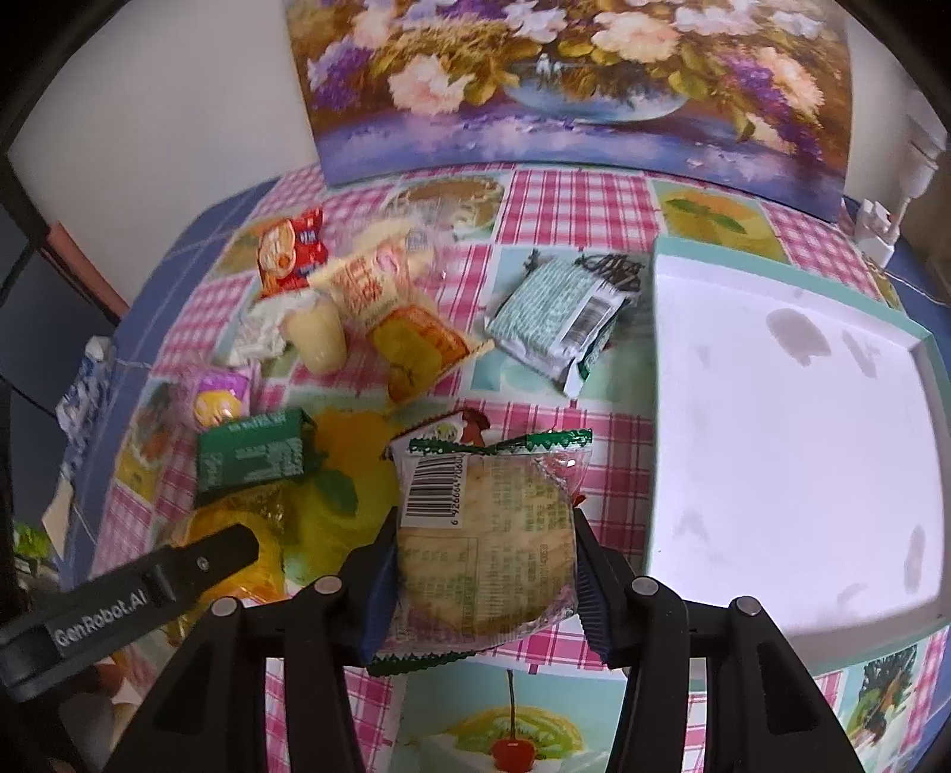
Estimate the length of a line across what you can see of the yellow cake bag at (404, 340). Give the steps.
Actual size ≈ 4.3 cm
Endpoints: (384, 317), (438, 380)
Apparent size = √((438 − 384)² + (380 − 317)²) = 83 px
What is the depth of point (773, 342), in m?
0.171
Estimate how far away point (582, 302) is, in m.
0.175
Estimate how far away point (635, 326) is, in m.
0.196
